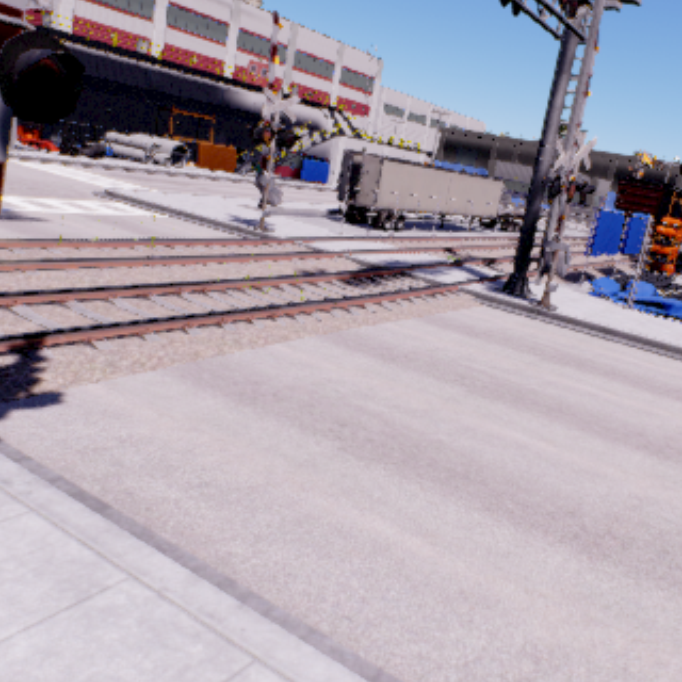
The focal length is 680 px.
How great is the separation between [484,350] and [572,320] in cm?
532

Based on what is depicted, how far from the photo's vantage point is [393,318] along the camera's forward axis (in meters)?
16.1

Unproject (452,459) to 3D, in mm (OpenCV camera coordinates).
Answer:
(1498, 1528, 8852)

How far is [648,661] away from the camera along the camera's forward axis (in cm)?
550

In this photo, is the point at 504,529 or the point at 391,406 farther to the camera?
the point at 391,406

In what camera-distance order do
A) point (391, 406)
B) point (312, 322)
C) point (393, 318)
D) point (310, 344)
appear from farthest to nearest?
point (393, 318)
point (312, 322)
point (310, 344)
point (391, 406)

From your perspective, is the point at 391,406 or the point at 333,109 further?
the point at 333,109

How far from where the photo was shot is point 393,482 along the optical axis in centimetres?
799

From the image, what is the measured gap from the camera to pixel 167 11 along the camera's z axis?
186ft

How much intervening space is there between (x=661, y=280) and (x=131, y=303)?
92.6 ft

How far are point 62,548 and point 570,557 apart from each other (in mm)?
4715

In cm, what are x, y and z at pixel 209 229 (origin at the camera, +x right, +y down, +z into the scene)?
(-468, -417, 2563)

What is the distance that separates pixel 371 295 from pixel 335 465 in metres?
8.89

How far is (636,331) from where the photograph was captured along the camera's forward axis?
18.2 m

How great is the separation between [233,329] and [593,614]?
838 cm

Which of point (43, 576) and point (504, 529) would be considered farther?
point (504, 529)

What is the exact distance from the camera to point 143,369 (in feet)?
34.0

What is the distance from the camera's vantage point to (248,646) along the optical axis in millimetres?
4751

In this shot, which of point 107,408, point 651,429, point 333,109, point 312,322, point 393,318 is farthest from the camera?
point 333,109

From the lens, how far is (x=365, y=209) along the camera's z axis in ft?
121

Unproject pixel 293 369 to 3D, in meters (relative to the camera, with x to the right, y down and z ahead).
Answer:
(-0.73, 0.45, 11.41)

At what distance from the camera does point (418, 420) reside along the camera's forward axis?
10.00 m

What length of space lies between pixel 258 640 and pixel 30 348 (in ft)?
21.6
